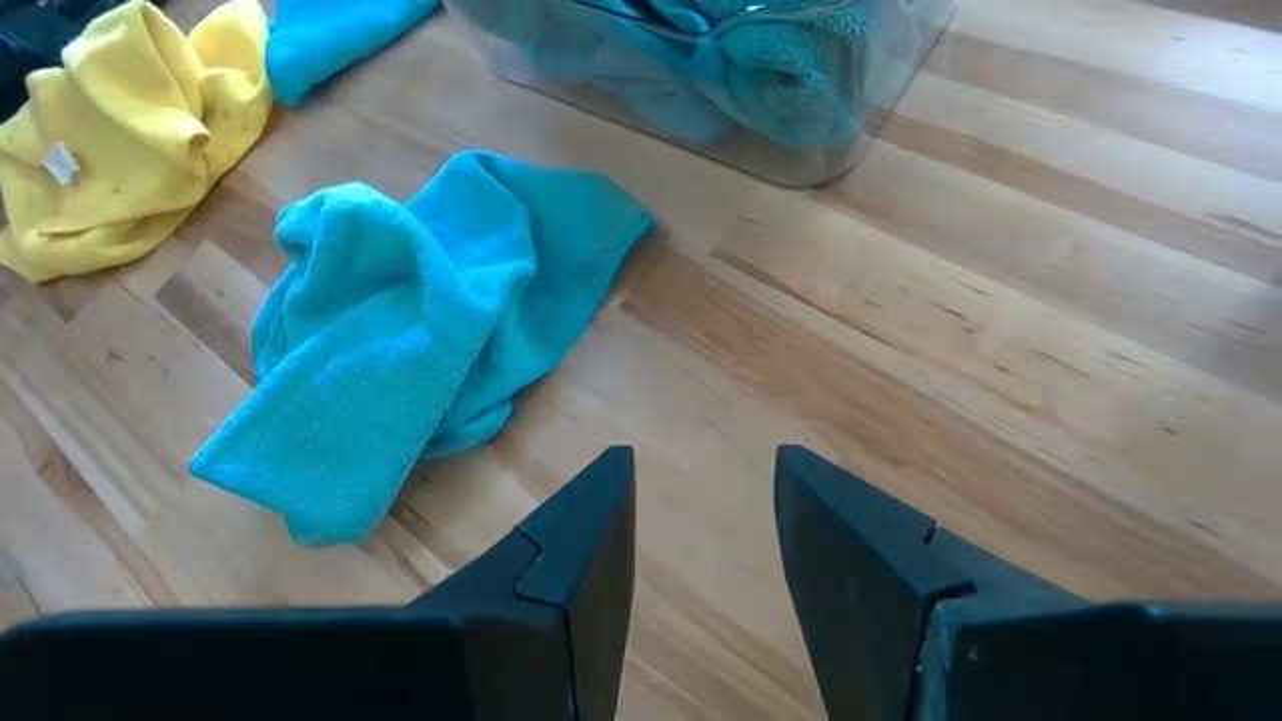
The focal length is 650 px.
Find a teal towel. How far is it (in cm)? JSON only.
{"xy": [437, 293], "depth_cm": 26.0}
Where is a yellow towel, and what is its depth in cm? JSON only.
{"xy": [141, 121], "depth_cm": 37.4}
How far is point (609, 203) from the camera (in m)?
0.302
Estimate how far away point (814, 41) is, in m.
0.234
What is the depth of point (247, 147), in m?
0.404
